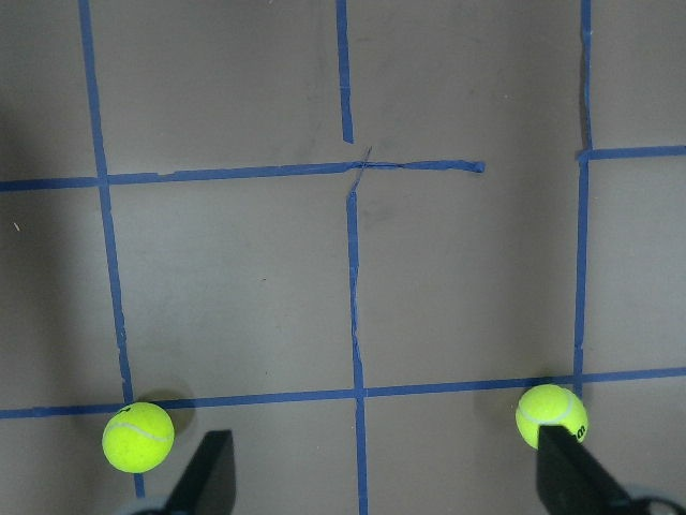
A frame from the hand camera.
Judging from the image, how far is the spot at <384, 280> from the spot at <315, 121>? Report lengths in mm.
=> 175
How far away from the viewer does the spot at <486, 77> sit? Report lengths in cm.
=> 49.3
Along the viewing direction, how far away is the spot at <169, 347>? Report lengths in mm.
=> 522
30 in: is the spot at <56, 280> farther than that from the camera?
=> no
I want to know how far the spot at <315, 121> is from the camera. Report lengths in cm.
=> 49.3
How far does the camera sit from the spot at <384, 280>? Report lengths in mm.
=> 520
